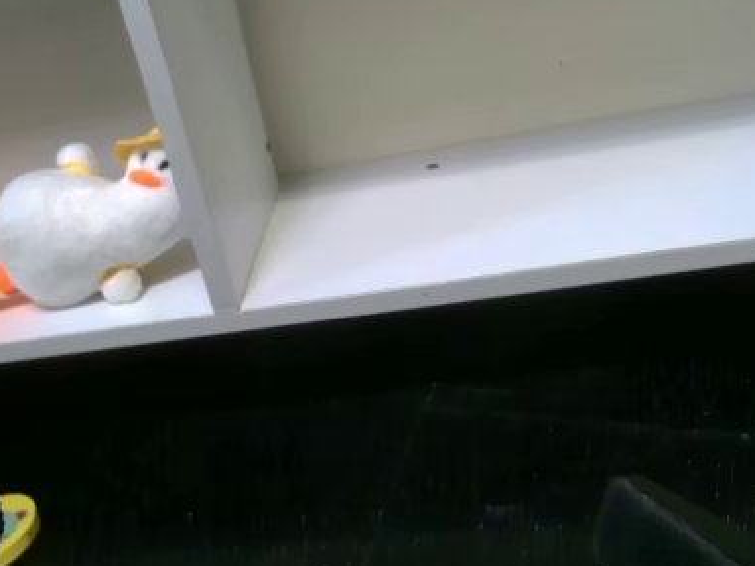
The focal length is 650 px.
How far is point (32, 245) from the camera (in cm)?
33.8
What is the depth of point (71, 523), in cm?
33.8
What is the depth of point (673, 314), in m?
0.382
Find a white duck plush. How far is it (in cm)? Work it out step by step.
Position in the image: (83, 227)
Opposite edges: (38, 170), (61, 304)
Span in pixels = √((61 - 38)² + (304 - 170)²) = 136 px
Actual span ≈ 7.4 cm
Distance = focal length · actual span / span in pixels = 650 · 7.4 / 136 = 35.4 cm
